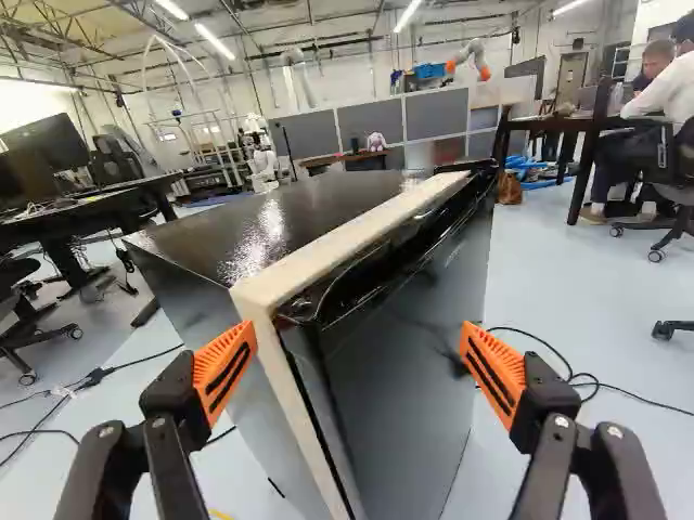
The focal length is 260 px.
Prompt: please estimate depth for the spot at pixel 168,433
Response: Close to 99 millimetres.

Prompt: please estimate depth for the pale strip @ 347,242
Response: Close to 233 millimetres.

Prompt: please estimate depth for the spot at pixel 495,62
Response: Close to 6846 millimetres.

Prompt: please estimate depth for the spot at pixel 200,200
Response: Close to 5338 millimetres.

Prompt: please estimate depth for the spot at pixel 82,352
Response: Close to 1459 millimetres.

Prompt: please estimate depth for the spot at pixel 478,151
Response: Close to 3570 millimetres.

